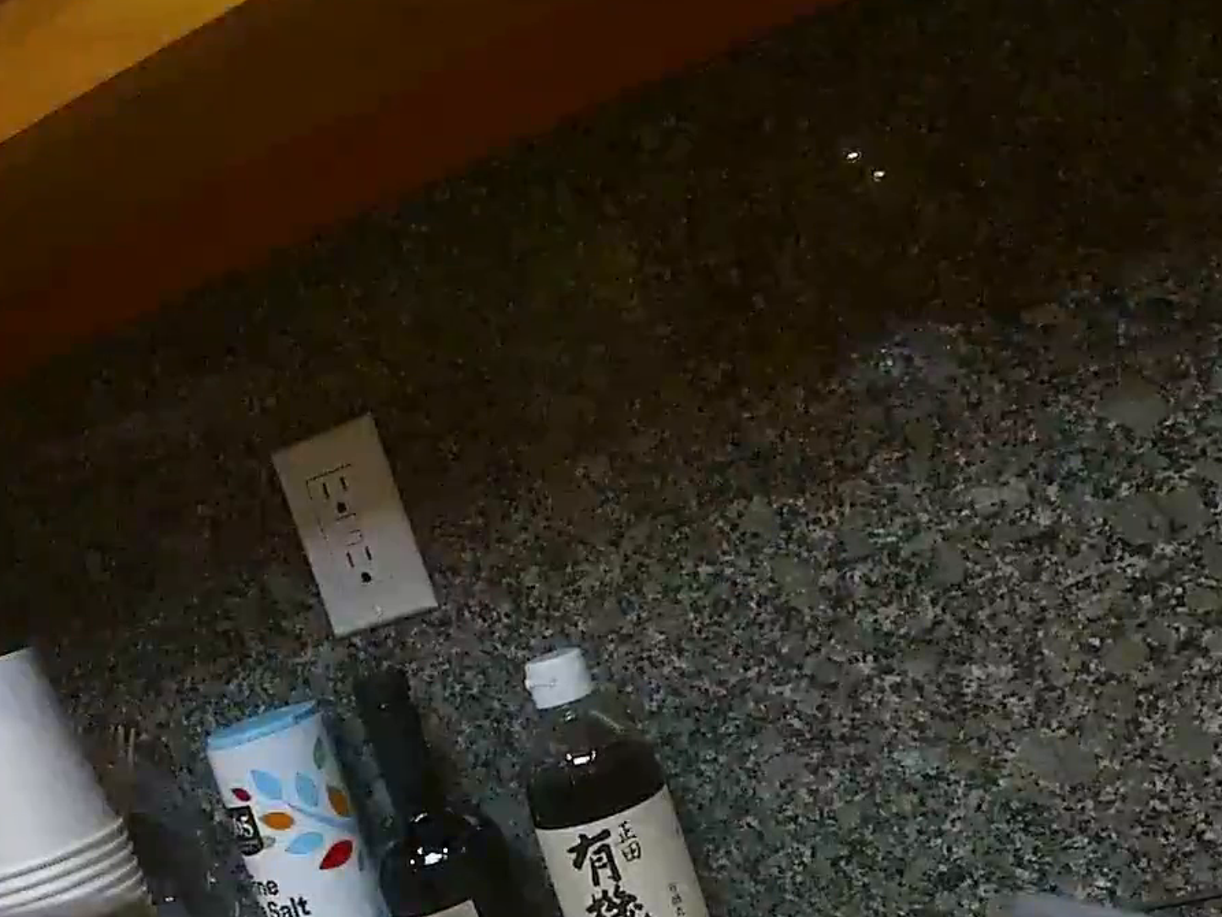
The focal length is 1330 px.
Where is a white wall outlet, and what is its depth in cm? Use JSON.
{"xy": [337, 481], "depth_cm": 73.6}
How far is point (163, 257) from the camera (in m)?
0.66
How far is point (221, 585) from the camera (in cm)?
77.6
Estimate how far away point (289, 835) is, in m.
0.70
